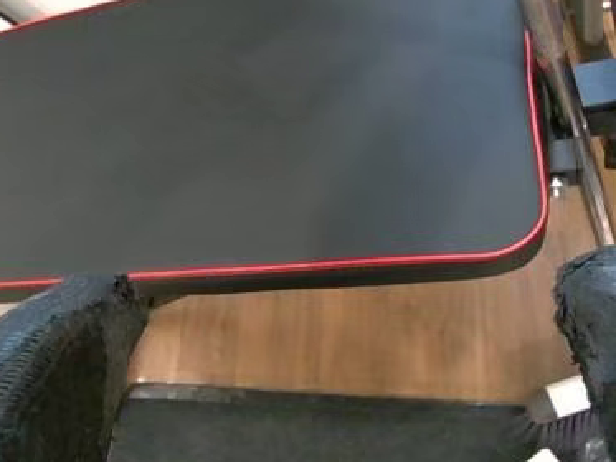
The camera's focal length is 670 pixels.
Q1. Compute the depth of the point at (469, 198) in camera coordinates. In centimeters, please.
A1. 35.7 centimetres.

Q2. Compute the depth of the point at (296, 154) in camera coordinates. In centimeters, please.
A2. 40.3 centimetres.

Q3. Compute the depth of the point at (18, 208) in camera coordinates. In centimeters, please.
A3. 48.0 centimetres.

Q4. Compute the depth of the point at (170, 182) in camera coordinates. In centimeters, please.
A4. 43.5 centimetres.

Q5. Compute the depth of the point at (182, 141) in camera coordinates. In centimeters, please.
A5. 44.1 centimetres.

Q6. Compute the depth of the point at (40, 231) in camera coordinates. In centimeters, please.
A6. 46.5 centimetres.

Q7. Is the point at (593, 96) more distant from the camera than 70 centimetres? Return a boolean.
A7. False

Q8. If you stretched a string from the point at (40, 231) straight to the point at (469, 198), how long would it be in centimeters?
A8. 29.4 centimetres.

